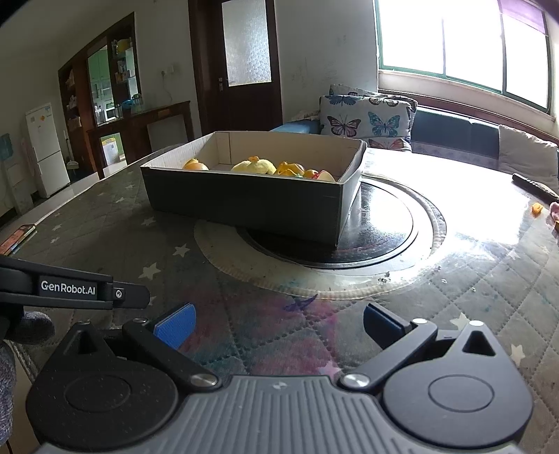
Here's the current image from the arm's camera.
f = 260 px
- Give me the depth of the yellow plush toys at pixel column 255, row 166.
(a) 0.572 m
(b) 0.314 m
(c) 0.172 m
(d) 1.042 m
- (b) 0.314 m
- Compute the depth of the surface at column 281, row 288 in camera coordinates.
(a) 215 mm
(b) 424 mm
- (a) 215 mm
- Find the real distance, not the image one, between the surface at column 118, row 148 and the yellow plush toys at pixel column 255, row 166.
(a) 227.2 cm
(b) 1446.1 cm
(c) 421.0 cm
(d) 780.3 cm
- (c) 421.0 cm
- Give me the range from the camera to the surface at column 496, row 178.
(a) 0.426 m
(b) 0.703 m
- (a) 0.426 m
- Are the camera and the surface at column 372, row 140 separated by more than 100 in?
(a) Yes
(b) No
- (b) No
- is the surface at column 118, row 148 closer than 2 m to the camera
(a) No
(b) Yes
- (a) No
